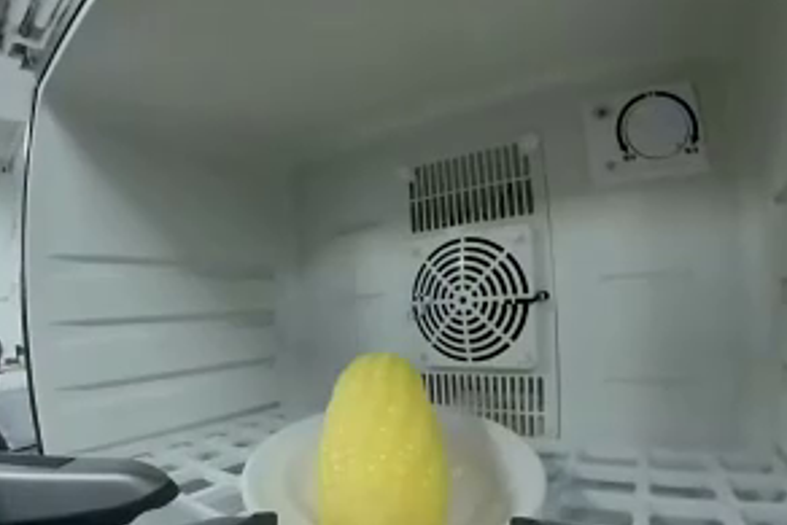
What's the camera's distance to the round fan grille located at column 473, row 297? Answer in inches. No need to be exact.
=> about 10in
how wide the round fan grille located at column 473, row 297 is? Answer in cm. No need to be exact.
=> about 8cm
